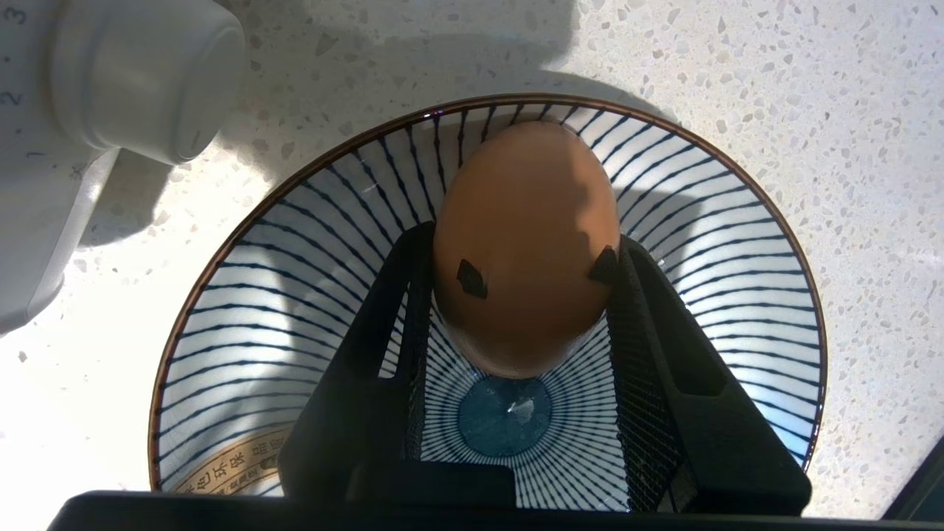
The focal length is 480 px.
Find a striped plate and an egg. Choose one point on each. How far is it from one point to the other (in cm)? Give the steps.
Striped plate: pixel (283, 285), depth ≈ 13.1 cm
Egg: pixel (526, 238), depth ≈ 9.6 cm
Difference across the image ≈ 6.4 cm
Depth difference = 13.1 - 9.6 = 3.5 cm
Straight-line distance = √(difference across the image² + depth difference²) = √(6.4² + 3.5²) = 7.3 cm
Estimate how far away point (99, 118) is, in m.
0.073
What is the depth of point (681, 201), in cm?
14.7
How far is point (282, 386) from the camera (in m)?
0.138
